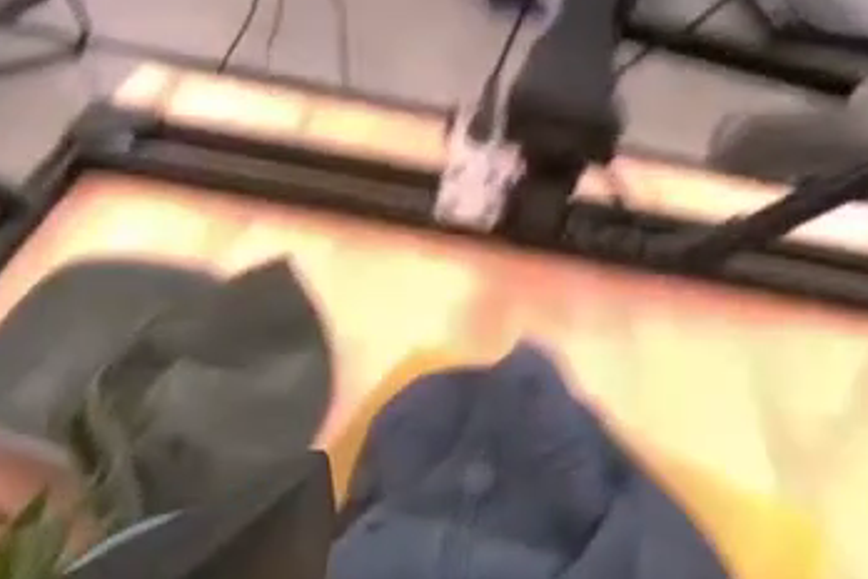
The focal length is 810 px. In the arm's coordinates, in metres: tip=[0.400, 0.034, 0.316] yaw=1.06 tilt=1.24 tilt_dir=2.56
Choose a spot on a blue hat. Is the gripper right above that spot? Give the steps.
Blue hat: pixel (522, 562)
Going straight down, the gripper lands: below the image
Gap right in the image ≈ 0.025 m
Gap up in the image ≈ 0.125 m
Image right, in the arm's axes = (cos(yaw), sin(yaw)) = (cos(1.06), sin(1.06)) = (0.489, 0.872)
Image up, in the arm's axes = (-sin(yaw), cos(yaw)) = (-0.872, 0.489)
Move = gap right × image right + gap up × image up = 0.025 × (0.489, 0.872) + 0.125 × (-0.872, 0.489) = (-0.097, 0.083) m
Goal = tip + move = (0.400, 0.034) + (-0.097, 0.083) = (0.303, 0.117) m
Length of the move = √((-0.097)² + 0.083²) = 0.128 m
Lined up (within 0.02 m)? 0.128 ≥ 0.02, so no
